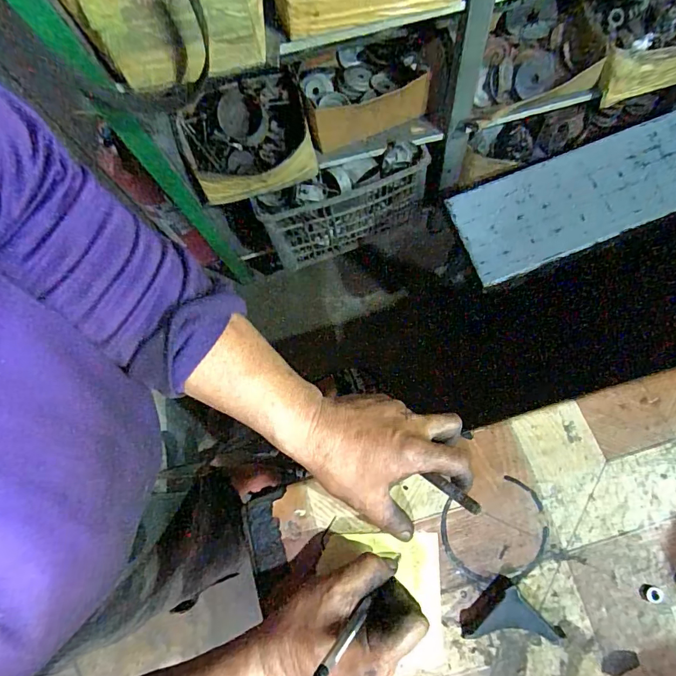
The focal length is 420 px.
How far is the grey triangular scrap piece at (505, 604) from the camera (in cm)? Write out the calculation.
Endpoints: (459, 627), (564, 632)
Physical size ≈ 8.5 cm
Size in pixels = √((564 − 459)² + (632 − 627)²) = 105 px
Distance from the camera = focal length × physical size / size in pixels = 420 × 8.5 / 105 = 34.0 cm
